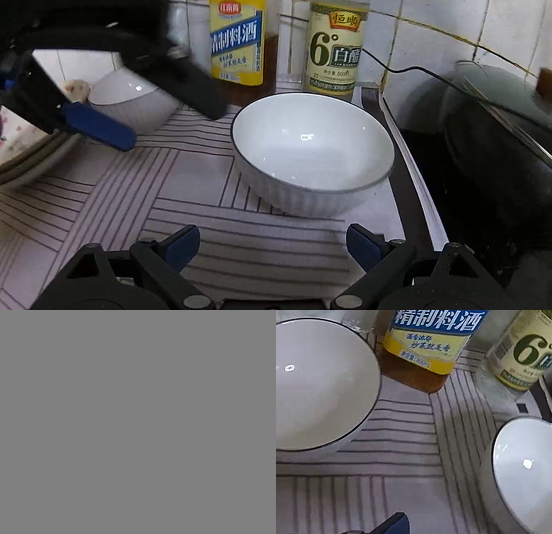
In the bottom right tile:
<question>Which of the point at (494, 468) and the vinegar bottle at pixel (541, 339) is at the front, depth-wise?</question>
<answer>The point at (494, 468).</answer>
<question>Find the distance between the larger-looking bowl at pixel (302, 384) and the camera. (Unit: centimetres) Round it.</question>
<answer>23 cm.</answer>
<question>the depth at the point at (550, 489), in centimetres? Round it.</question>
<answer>24 cm.</answer>
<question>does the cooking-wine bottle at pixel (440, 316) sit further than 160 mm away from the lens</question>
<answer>Yep.</answer>
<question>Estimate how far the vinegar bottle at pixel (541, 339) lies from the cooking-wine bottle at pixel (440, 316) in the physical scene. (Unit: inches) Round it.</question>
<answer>4 in.</answer>
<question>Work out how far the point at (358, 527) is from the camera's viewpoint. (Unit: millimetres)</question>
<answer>202 mm.</answer>
